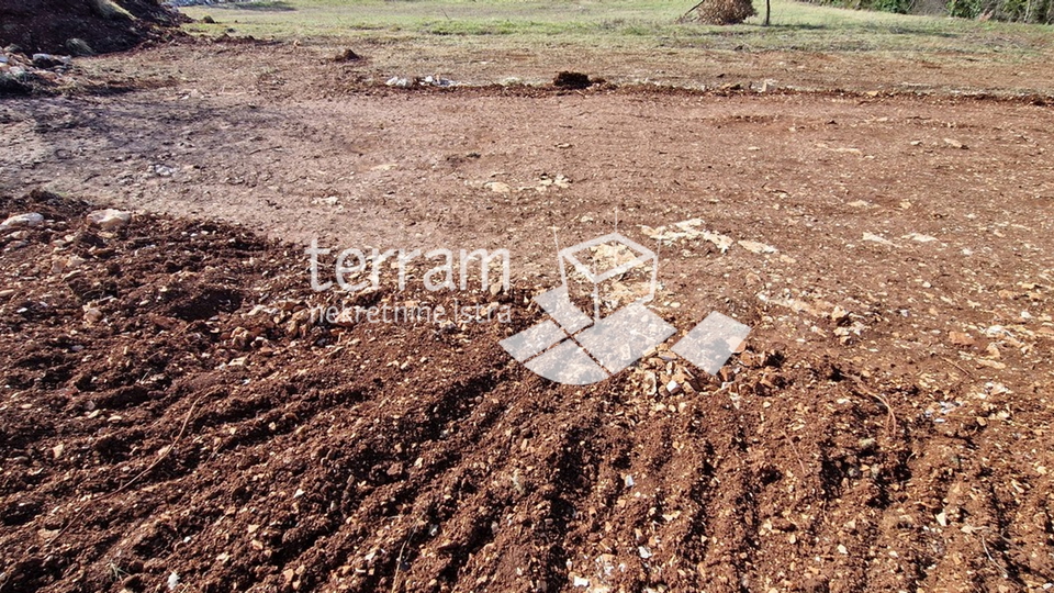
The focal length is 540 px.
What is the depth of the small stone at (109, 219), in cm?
388.1
